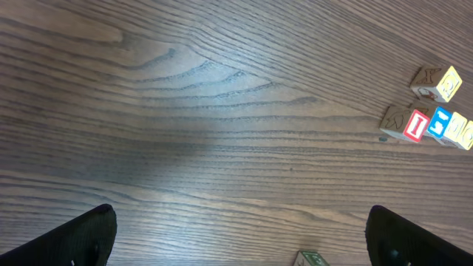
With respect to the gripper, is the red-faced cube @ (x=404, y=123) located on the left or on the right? right
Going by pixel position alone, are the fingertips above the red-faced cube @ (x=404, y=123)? no
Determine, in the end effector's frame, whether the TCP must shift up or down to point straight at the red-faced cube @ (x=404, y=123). down
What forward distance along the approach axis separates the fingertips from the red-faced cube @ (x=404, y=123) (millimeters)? 166 millimeters
